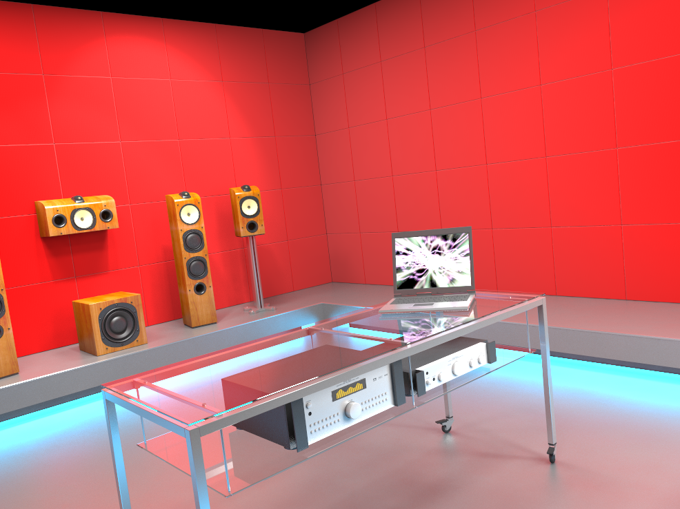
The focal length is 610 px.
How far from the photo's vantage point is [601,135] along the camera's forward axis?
400 cm

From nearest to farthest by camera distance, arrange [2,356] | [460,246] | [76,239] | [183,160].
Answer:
[460,246]
[2,356]
[76,239]
[183,160]

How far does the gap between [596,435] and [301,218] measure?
387 centimetres

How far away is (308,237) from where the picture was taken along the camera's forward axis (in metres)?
6.09

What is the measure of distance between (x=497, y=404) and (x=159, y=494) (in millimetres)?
1684

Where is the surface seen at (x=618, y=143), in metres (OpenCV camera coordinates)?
(1.79, -0.71, 3.93)

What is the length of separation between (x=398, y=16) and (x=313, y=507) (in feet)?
13.5

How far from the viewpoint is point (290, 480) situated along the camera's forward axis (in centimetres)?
256

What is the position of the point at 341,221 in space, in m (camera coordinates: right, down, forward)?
(0.01, -0.33, 6.05)

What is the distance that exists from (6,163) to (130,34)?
56.2 inches

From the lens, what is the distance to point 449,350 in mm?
2179

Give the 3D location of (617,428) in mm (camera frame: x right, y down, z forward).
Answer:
(1229, 772, 2701)

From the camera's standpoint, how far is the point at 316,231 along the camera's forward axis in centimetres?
616

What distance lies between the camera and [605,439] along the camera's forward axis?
8.57 feet

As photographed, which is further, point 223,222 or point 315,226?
point 315,226

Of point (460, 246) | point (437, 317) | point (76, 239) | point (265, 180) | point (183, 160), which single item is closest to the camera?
point (437, 317)

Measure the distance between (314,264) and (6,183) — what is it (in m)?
2.85

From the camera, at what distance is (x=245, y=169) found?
560 centimetres

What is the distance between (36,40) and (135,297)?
2004mm

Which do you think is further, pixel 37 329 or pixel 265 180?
pixel 265 180

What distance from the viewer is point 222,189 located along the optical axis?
5.44m

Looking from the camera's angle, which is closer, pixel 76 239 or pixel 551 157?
pixel 551 157

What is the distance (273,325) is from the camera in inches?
191
